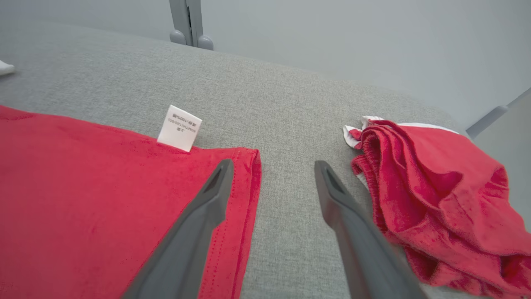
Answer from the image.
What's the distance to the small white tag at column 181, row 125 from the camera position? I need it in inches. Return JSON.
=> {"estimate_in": 6.2}
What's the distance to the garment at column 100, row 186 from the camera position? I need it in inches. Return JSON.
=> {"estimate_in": 5.6}
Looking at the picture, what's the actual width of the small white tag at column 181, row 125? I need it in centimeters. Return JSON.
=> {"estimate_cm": 2.6}
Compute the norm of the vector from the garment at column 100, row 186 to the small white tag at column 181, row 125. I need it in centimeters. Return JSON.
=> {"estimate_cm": 7.0}
